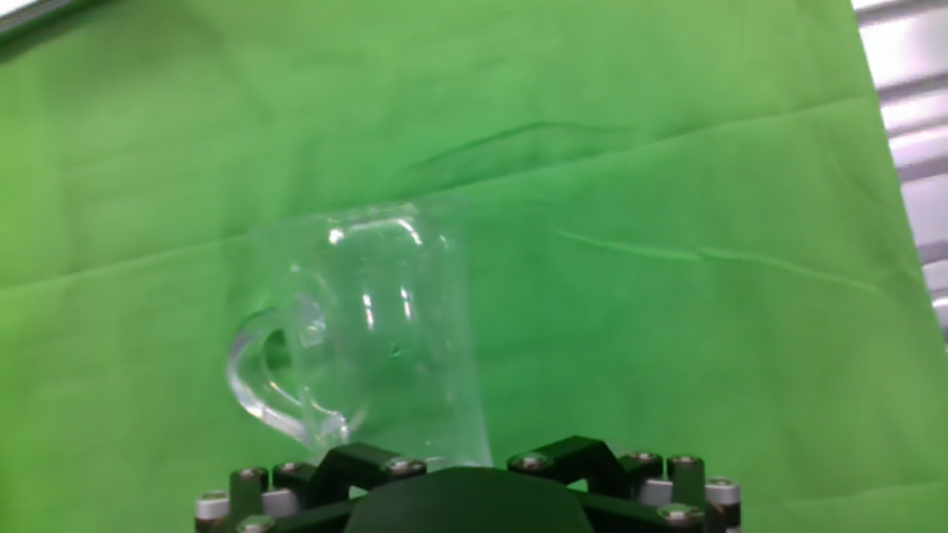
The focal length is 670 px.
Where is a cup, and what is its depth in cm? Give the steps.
Location: (363, 264)
Edge pixels: (228, 355), (468, 331)
Size in pixels = sqrt((468 - 228)**2 + (355 - 331)**2) = 241 px
Real size ~ 11.3 cm
Depth = focal length * real size / size in pixels = 670 * 11.3 / 241 = 31.4 cm
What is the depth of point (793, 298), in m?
0.31
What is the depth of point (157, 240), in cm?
31.8
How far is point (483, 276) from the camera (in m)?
0.31
